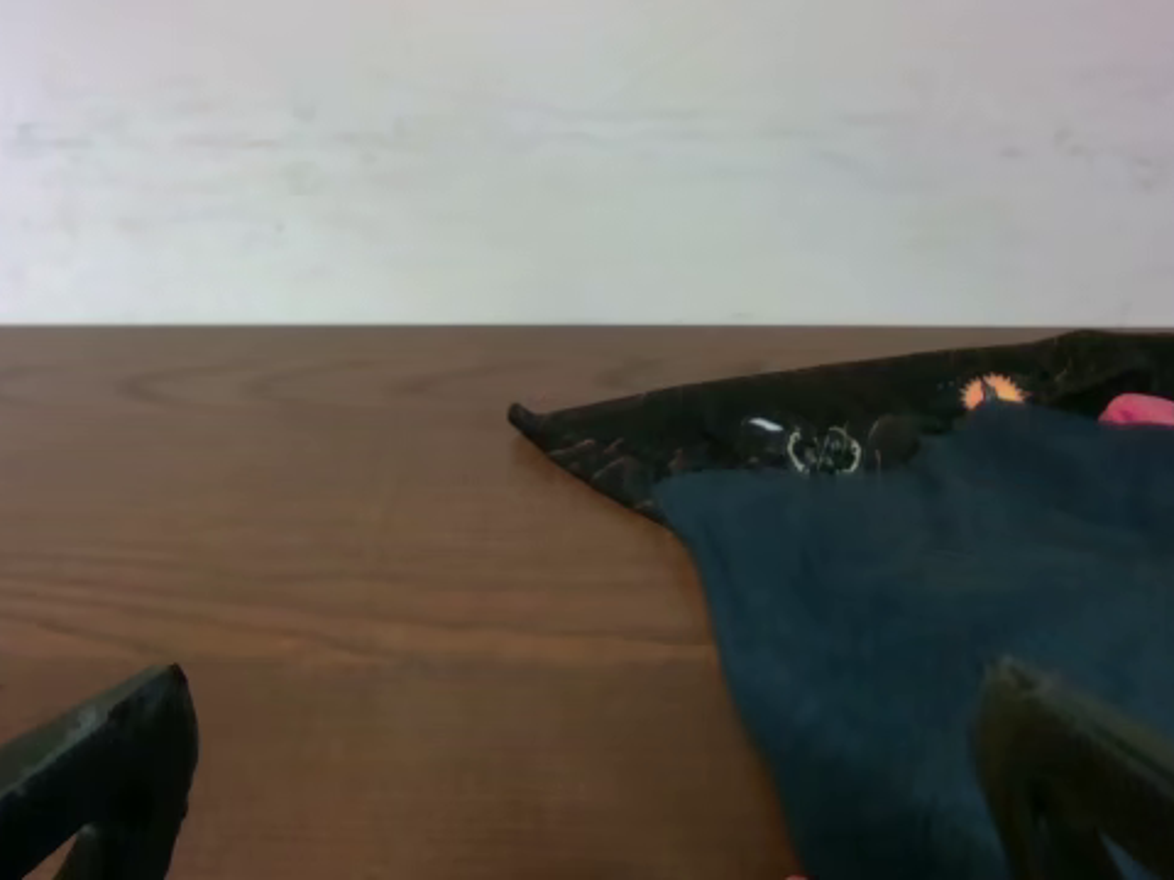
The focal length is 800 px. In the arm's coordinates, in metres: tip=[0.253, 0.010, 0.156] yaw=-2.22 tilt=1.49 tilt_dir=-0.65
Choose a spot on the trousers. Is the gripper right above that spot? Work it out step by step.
Trousers: at (977, 587)
Spot straight below the gripper: below the image
Offset right in the image: about 0.146 m
Offset up in the image: about 0.168 m
Image right, in the arm's axes = (cos(yaw), sin(yaw)) = (cos(-2.22), sin(-2.22)) = (-0.605, -0.797)
Image up, in the arm's axes = (-sin(yaw), cos(yaw)) = (0.797, -0.605)
Move = offset right * image right + offset up * image up = 0.146 * (-0.605, -0.797) + 0.168 * (0.797, -0.605) = (0.046, -0.218) m
New position = tip + move = (0.253, 0.010) + (0.046, -0.218) = (0.299, -0.208) m
Length of the move = sqrt(0.046^2 + (-0.218)^2) = 0.223 m
Lined up (within 0.02 m)? 0.223 >= 0.02, so no
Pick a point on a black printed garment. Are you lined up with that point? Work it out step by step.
Black printed garment: at (830, 429)
Spot straight below the gripper: below the image
Offset right in the image: about 0.139 m
Offset up in the image: about 0.336 m
Image right, in the arm's axes = (cos(yaw), sin(yaw)) = (cos(-2.22), sin(-2.22)) = (-0.605, -0.797)
Image up, in the arm's axes = (-sin(yaw), cos(yaw)) = (0.797, -0.605)
Move = offset right * image right + offset up * image up = 0.139 * (-0.605, -0.797) + 0.336 * (0.797, -0.605) = (0.184, -0.314) m
New position = tip + move = (0.253, 0.010) + (0.184, -0.314) = (0.437, -0.304) m
Length of the move = sqrt(0.184^2 + (-0.314)^2) = 0.364 m
Lined up (within 0.02 m)? 0.364 >= 0.02, so no
